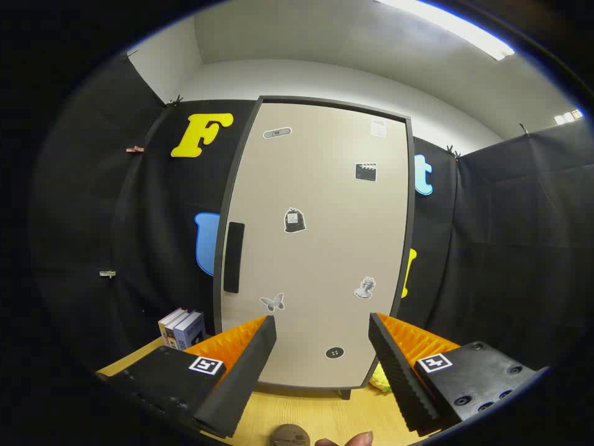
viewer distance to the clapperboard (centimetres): 40.3
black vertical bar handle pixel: <233, 257>
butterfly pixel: <273, 303>
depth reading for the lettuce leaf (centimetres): lettuce leaf not visible
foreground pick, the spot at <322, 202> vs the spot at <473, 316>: spot at <322, 202>
